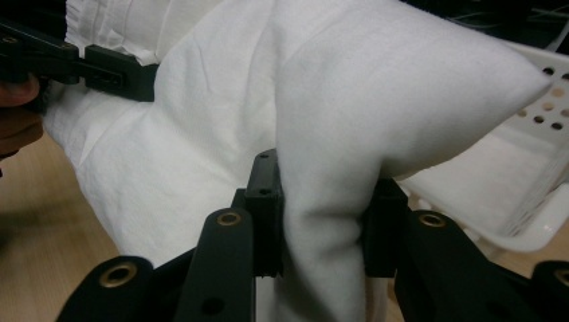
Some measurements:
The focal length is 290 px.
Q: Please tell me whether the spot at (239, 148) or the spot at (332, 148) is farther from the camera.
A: Farther: the spot at (239, 148)
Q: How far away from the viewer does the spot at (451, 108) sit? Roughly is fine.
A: 65 millimeters from the camera.
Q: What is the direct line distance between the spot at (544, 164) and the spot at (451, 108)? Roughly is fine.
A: 305 millimeters
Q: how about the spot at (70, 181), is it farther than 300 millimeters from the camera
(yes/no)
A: Yes
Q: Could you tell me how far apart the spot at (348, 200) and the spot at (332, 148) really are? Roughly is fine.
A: roughly 14 millimeters
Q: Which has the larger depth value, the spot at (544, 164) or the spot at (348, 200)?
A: The spot at (544, 164) is farther.
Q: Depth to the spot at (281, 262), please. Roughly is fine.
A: That's 82 millimeters.
